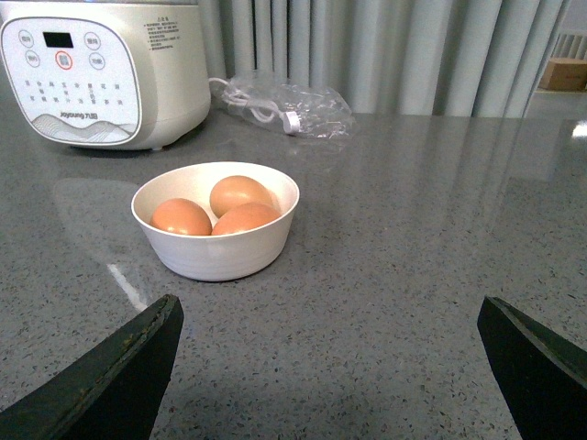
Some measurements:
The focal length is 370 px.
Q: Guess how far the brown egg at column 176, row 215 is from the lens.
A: About 24.8 centimeters
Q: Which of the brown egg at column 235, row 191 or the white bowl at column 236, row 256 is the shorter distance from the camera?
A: The white bowl
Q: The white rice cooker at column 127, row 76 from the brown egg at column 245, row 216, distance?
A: About 24.8 centimeters
